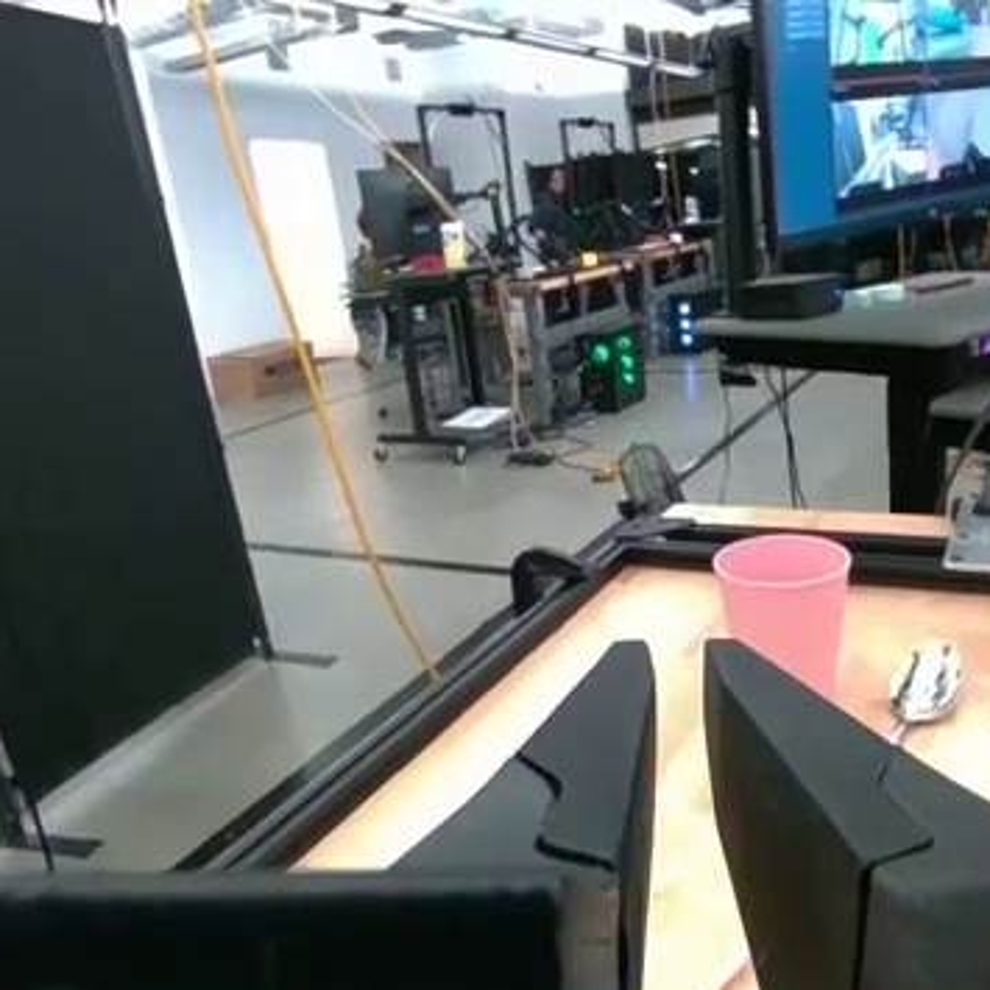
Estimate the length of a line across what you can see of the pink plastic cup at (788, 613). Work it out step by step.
Real span ≈ 6.9 cm
Edge pixels: (724, 606), (840, 619)
Span in pixels = √((840 - 724)² + (619 - 606)²) = 117 px
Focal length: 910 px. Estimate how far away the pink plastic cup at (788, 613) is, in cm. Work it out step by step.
Distance from the camera = focal length × real span / span in pixels = 910 × 6.9 / 117 = 53.7 cm
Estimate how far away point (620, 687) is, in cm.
9.1
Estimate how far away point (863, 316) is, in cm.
129.7
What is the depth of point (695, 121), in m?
5.508
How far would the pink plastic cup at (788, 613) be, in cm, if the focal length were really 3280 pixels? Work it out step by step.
Distance from the camera = focal length × real span / span in pixels = 3280 × 6.9 / 117 = 193.4 cm
